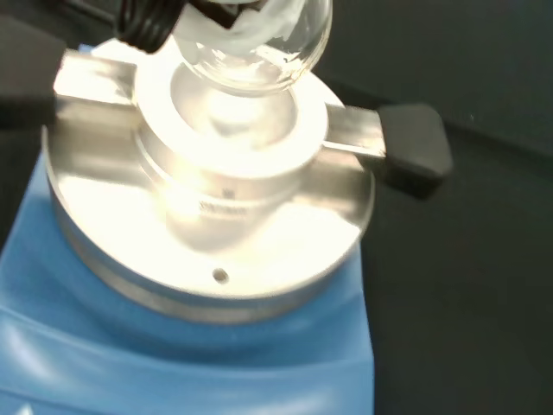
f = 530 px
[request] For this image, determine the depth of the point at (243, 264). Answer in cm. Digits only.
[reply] 20.3
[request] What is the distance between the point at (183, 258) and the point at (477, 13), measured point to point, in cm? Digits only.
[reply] 46.0
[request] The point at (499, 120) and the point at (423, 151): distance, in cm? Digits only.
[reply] 26.0
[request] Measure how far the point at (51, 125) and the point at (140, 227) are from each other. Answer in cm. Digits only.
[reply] 5.4
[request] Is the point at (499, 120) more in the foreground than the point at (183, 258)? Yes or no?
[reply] No.
